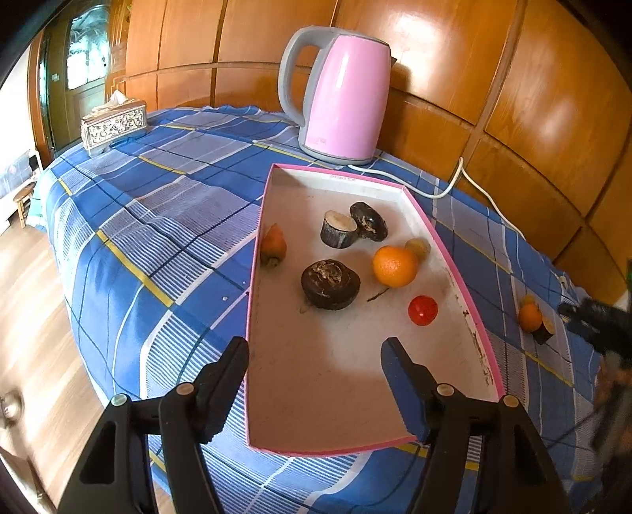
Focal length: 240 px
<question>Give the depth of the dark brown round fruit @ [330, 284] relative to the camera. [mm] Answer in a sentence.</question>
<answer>Looking through the camera, the dark brown round fruit @ [330, 284] is about 175 millimeters away.</answer>
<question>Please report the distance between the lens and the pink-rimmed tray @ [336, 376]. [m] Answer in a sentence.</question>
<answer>In camera coordinates, the pink-rimmed tray @ [336, 376] has a depth of 0.154 meters.</answer>
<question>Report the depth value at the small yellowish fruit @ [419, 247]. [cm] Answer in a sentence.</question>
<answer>From the viewpoint of this photo, the small yellowish fruit @ [419, 247] is 23.4 centimeters away.</answer>
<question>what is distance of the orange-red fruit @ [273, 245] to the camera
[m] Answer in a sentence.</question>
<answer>The z-distance from the camera to the orange-red fruit @ [273, 245] is 0.197 meters.</answer>
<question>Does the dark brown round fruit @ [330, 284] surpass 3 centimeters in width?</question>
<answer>yes</answer>
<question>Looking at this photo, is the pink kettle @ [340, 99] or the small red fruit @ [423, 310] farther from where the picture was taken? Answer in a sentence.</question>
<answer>Looking at the pink kettle @ [340, 99] and the small red fruit @ [423, 310], the one further back is the pink kettle.</answer>
